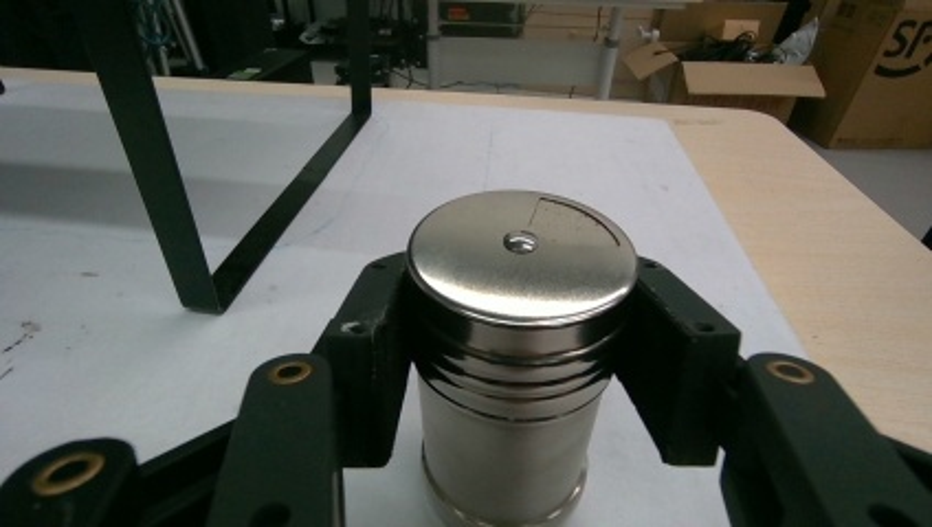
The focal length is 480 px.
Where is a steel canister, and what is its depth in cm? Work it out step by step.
Position in the image: (522, 262)
Edge pixels: (416, 357), (609, 357)
Apparent size = 609 - 416 = 193 px
Actual size: about 3.1 cm
Distance = focal length * actual size / apparent size = 480 * 3.1 / 193 = 7.7 cm
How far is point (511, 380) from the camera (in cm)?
7.1
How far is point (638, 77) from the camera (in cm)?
194.0
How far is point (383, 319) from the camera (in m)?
0.07
